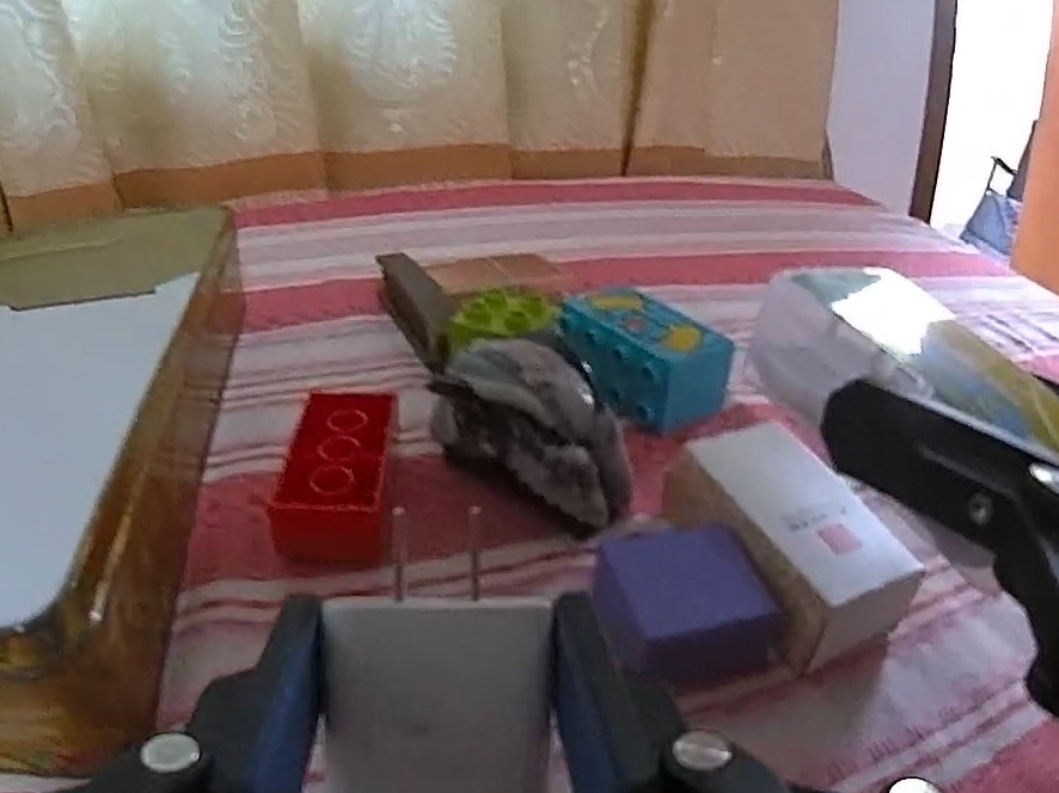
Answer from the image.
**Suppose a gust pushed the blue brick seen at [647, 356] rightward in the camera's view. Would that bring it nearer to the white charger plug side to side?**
no

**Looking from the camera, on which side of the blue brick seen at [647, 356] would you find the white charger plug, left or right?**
left

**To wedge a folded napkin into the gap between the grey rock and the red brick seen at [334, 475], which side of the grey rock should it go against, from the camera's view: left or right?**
left

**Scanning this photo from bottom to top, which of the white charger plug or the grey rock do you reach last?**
the grey rock

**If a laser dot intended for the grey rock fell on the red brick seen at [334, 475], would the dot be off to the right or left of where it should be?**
left

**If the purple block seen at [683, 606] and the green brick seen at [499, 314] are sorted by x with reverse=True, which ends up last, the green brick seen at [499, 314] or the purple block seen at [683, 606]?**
the green brick

